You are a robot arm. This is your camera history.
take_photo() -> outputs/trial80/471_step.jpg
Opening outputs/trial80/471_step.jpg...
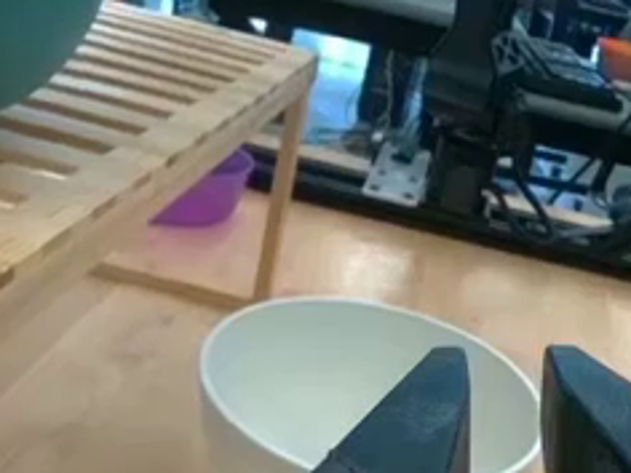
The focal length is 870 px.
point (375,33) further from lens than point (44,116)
Yes

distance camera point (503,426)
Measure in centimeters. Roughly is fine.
As far as I can tell, point (503,426) is 37 centimeters from the camera.

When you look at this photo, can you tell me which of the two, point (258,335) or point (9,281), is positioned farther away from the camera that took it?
In this photo, of point (258,335) and point (9,281), the more distant one is point (258,335).

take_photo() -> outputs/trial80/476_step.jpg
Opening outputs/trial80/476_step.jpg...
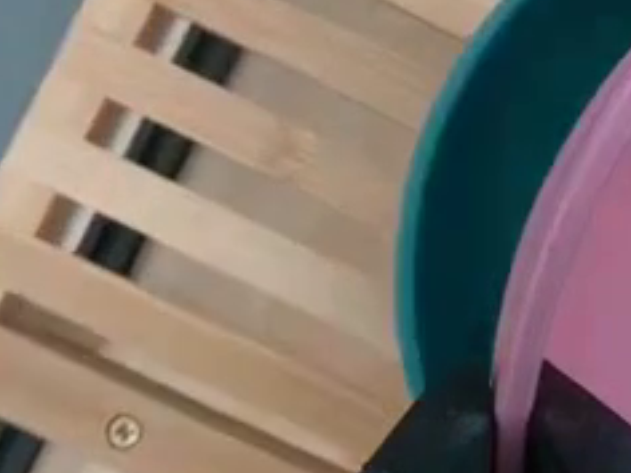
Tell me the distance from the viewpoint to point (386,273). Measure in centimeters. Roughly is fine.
Seen from the camera, point (386,273) lies at a depth of 22 centimeters.

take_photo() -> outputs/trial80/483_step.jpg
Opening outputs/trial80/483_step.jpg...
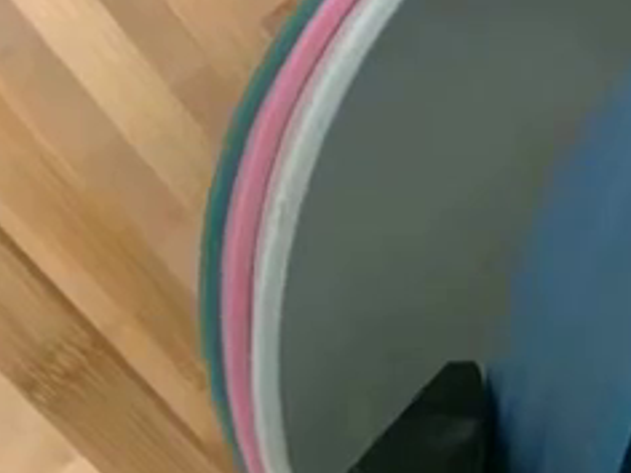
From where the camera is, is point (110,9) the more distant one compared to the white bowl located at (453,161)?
Yes

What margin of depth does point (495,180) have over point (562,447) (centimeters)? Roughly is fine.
Point (495,180) is more remote from the camera than point (562,447) by 10 centimeters.

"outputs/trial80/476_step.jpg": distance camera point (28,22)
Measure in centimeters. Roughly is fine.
Point (28,22) is at a depth of 120 centimeters.

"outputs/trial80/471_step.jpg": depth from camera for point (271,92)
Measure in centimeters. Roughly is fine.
From the lens, point (271,92) is about 41 centimeters away.

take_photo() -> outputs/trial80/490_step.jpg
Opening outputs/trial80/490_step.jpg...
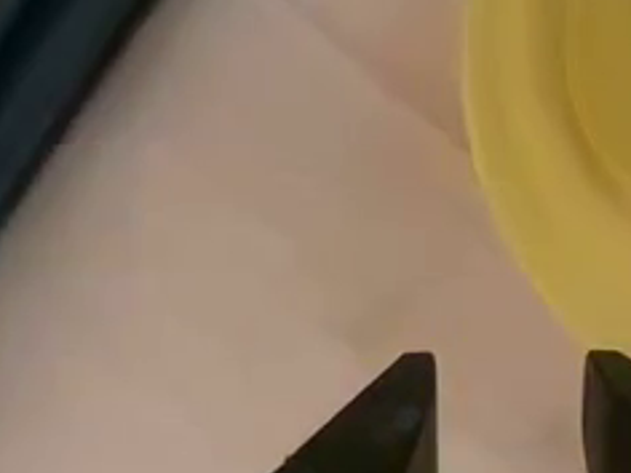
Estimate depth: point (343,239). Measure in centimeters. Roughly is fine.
Point (343,239) lies at roughly 17 centimeters from the camera.

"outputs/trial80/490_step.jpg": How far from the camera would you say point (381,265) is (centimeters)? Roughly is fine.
The camera's distance to point (381,265) comes out to 17 centimeters.

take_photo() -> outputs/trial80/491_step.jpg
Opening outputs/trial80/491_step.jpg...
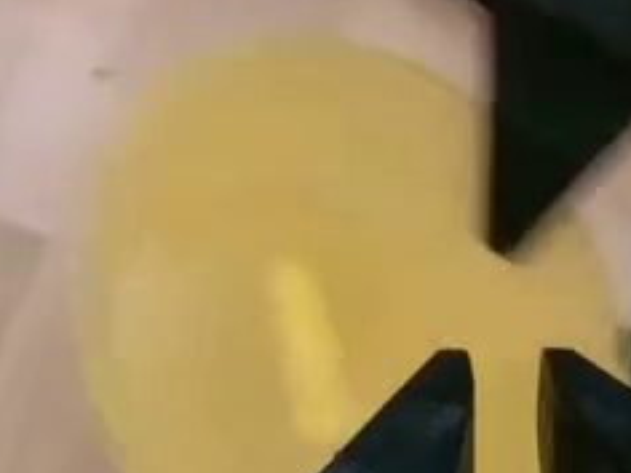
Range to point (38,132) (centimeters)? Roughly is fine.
The distance between the lens and point (38,132) is 45 centimeters.

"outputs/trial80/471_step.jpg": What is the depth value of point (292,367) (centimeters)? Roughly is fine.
The camera is separated from point (292,367) by 41 centimeters.

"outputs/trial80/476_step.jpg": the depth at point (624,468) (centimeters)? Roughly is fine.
Point (624,468) lies at roughly 7 centimeters from the camera.

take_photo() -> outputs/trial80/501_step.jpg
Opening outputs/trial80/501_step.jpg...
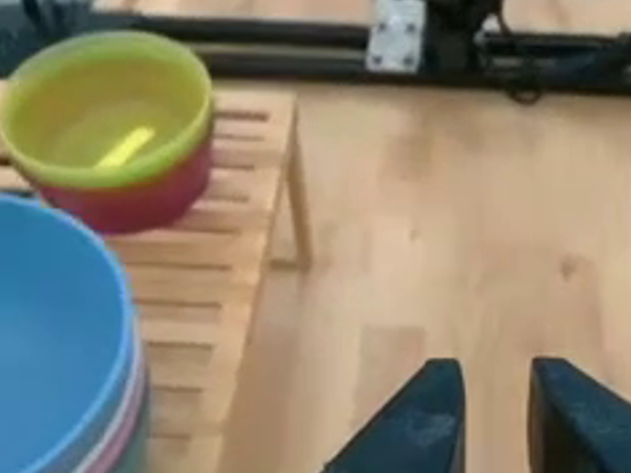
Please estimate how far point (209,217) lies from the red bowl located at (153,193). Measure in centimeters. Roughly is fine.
Point (209,217) and the red bowl located at (153,193) sit about 5 centimeters from each other.

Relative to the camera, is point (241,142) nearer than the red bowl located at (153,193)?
No

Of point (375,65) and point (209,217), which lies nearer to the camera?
Between point (375,65) and point (209,217), the lens is nearest to point (209,217).

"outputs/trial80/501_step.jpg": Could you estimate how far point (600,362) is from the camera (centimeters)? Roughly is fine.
The distance from the camera to point (600,362) is 64 centimeters.

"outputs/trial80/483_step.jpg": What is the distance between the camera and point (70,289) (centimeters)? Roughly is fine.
The z-distance from the camera to point (70,289) is 21 centimeters.

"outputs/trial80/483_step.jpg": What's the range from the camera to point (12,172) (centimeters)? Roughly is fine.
Point (12,172) sits 20 centimeters from the camera.

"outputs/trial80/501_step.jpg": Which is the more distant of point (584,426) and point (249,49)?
Measured from the camera, the farther of point (584,426) and point (249,49) is point (249,49).

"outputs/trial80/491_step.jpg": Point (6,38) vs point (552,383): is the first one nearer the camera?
No

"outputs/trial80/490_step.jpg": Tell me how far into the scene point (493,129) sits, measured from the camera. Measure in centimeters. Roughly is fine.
The depth of point (493,129) is 16 centimeters.

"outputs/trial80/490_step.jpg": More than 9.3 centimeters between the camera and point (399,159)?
Yes

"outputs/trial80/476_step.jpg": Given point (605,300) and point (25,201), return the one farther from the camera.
Of the two, point (605,300) and point (25,201), the farther is point (25,201).

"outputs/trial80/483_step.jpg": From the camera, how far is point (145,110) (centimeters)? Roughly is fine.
The estimated depth of point (145,110) from the camera is 21 centimeters.

